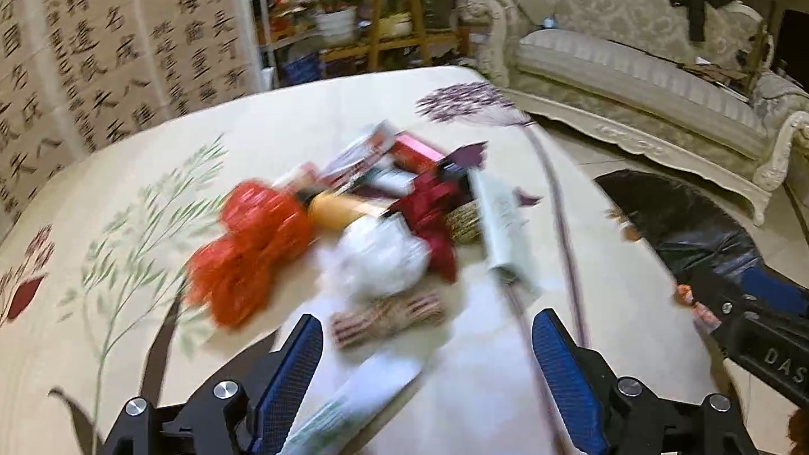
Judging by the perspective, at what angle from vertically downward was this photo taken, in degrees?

47

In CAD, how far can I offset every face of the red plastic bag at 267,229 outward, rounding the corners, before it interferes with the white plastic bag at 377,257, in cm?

3.5

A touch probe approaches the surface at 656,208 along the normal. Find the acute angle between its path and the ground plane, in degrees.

22

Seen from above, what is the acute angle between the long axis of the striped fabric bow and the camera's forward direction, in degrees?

80

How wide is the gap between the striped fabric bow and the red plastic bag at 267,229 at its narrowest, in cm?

4.2

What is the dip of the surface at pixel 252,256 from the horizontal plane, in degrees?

56

